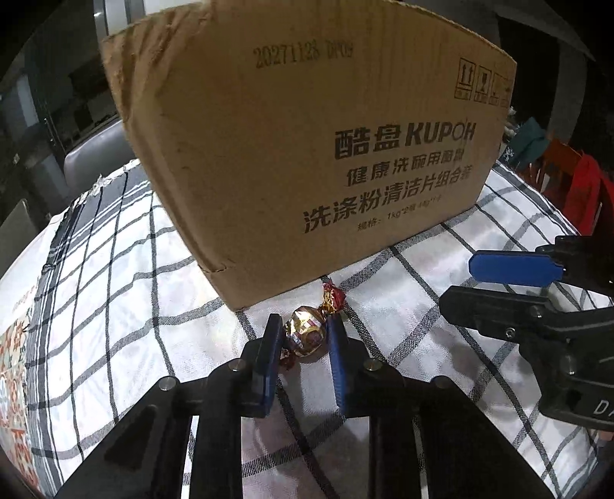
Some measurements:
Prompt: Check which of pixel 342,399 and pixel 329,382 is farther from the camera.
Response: pixel 329,382

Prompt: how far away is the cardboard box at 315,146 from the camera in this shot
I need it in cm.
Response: 7.8 centimeters

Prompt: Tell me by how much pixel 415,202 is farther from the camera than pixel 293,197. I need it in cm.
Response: 3.8 centimeters

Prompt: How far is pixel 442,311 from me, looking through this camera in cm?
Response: 9.3 centimeters

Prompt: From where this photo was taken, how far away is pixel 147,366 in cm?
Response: 11.8 centimeters

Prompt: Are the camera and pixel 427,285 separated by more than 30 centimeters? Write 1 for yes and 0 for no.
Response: 0

